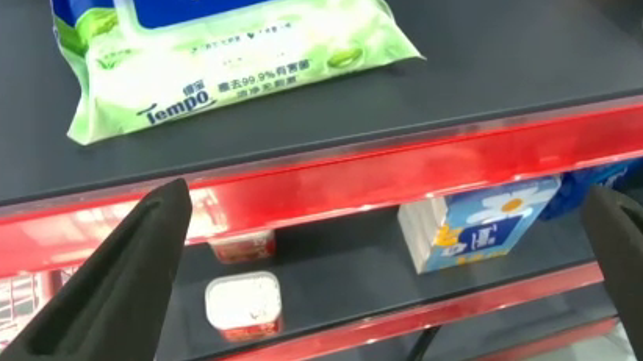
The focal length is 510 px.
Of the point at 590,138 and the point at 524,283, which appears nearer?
the point at 590,138

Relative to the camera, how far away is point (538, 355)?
109.0 cm

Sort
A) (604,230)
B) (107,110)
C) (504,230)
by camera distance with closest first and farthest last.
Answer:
(604,230), (107,110), (504,230)

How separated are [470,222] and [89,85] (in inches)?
16.80

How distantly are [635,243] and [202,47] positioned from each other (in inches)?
9.35

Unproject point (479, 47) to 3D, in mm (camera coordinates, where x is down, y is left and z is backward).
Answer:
(-88, -106, -346)

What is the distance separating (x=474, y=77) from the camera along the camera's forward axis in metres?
0.333

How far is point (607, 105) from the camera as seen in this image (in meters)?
0.324

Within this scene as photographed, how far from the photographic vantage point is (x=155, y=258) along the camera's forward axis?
0.107m

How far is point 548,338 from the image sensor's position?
1052mm

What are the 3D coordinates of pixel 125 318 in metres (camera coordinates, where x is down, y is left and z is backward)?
(0.024, 0.034, -0.091)

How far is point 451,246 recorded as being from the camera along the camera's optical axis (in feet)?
2.060

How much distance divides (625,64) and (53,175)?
361 mm

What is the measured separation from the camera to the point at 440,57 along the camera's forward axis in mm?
341

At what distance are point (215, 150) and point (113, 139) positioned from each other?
0.059m

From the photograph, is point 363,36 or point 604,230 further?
point 363,36

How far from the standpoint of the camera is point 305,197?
31.0 centimetres
